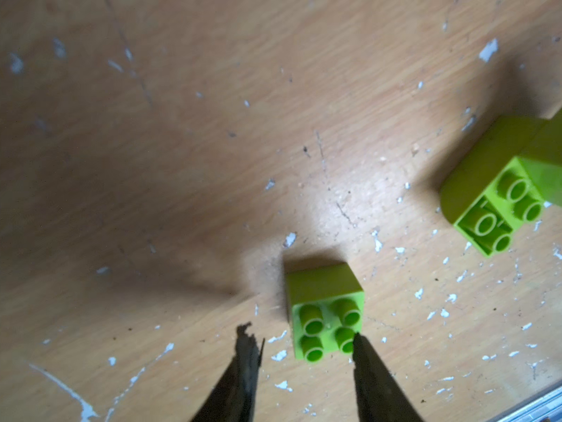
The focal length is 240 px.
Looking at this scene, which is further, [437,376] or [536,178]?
[437,376]

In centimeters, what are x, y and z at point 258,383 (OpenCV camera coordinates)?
(-1.2, 9.4, 13.8)

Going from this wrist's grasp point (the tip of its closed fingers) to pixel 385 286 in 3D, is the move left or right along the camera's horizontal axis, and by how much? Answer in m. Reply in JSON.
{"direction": "right", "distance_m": 0.048}

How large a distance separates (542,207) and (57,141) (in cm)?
17.3

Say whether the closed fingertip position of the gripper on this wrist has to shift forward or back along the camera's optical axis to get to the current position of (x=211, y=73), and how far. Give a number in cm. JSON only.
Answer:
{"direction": "back", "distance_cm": 1.9}

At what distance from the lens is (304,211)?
9.8 cm

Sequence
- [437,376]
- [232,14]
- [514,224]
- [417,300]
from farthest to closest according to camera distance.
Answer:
[437,376] > [417,300] > [514,224] > [232,14]

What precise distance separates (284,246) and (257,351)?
41mm

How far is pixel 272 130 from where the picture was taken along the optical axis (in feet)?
0.28

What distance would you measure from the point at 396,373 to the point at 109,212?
0.622 ft

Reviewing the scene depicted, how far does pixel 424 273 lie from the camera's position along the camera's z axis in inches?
4.82

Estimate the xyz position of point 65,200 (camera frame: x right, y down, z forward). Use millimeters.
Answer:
(-70, -3, 85)

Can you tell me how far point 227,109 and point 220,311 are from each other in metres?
0.08

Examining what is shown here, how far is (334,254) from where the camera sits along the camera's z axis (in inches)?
4.29

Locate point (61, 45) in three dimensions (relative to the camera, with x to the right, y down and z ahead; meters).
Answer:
(-0.058, -0.041, 0.069)

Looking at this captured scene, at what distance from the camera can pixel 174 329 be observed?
113 mm

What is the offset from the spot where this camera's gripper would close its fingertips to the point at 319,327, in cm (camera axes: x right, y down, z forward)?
(0.7, -0.7, 0.1)

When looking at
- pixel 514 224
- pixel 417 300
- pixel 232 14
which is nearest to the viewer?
pixel 232 14

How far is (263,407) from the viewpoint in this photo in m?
0.15

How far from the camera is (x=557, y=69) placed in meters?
0.09

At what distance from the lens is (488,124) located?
0.307 feet

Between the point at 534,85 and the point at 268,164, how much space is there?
11.4 cm

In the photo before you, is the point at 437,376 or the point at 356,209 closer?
the point at 356,209

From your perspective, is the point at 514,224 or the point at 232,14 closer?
the point at 232,14

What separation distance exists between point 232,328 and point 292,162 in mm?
82

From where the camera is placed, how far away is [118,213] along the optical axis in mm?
89

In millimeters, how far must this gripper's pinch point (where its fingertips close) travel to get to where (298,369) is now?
57
